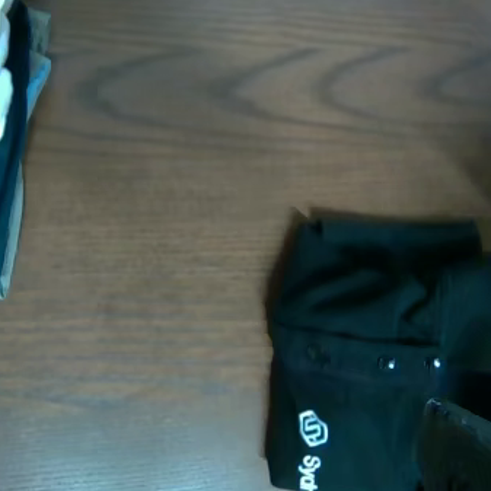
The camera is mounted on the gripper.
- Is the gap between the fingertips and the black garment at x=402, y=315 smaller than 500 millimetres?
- yes
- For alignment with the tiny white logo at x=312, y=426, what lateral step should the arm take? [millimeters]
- 89 millimetres right
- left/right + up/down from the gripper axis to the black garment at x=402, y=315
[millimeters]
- 155 millimetres right, then 120 millimetres down
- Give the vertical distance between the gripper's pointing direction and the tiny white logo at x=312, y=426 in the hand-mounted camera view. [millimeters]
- 196 millimetres down
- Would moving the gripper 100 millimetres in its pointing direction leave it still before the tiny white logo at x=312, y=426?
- yes
